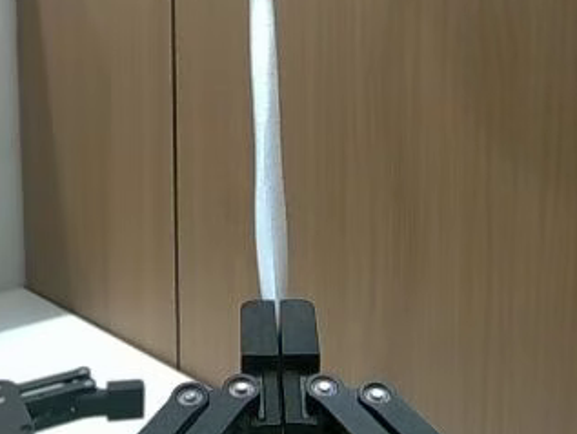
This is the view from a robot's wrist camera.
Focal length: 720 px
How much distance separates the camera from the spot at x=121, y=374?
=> roughly 67.0cm
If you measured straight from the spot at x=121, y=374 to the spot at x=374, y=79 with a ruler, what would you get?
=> roughly 37.2cm
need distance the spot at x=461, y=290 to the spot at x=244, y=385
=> roughly 32.7cm
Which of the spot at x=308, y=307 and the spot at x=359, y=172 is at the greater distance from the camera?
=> the spot at x=359, y=172
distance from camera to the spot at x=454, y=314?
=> roughly 46.6cm
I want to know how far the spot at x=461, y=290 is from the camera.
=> roughly 45.8cm
